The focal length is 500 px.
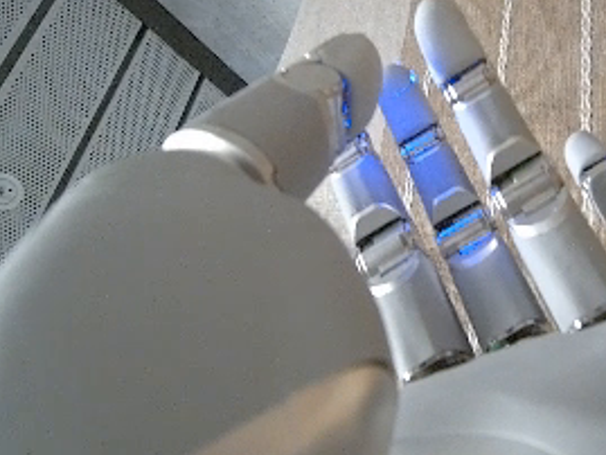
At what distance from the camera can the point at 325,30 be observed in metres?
0.84

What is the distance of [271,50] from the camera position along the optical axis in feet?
5.11

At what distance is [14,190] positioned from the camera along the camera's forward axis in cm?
135.2

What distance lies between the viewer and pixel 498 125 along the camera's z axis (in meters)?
0.11

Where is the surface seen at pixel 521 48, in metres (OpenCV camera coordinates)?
(0.271, -0.209, 0.578)

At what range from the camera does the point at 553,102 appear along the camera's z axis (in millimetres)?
520

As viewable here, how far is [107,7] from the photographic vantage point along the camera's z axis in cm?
147.1

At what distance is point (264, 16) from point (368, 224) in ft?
4.70

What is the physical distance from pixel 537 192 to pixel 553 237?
0.41 inches

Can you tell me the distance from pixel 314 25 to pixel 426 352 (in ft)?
2.71

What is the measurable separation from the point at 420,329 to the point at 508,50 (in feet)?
1.91

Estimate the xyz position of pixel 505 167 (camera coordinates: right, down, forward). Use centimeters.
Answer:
(4.6, -1.3, 10.7)

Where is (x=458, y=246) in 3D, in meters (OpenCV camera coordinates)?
(0.036, 0.004, 0.114)

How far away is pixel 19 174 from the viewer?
1.36 m

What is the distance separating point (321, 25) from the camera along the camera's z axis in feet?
2.79

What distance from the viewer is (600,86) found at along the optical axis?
48.9cm
